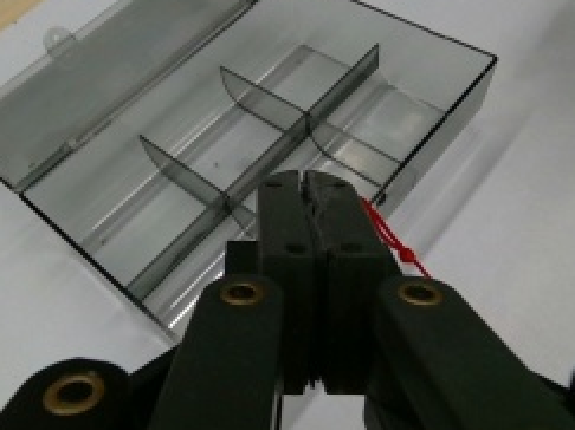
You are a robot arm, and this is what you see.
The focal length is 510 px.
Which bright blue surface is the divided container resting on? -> The surface under the container isn't bright blue; it is whitish grey.
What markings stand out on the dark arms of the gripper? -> They have round, brass-coloured rings with dark centres.
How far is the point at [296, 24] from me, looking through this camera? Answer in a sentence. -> The depth is 30.1cm.
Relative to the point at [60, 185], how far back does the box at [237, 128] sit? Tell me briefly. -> Approximately 4.8cm.
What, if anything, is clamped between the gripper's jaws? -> Nothing can be seen clamped between the jaws, which look closed together.
